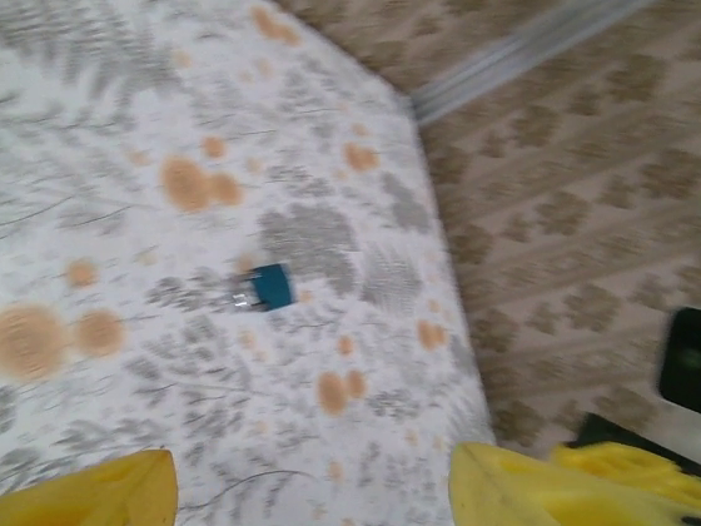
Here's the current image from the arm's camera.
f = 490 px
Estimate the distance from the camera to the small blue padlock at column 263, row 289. 398mm.
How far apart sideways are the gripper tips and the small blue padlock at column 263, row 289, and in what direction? 36mm left.
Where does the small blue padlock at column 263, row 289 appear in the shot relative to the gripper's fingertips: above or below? Above.
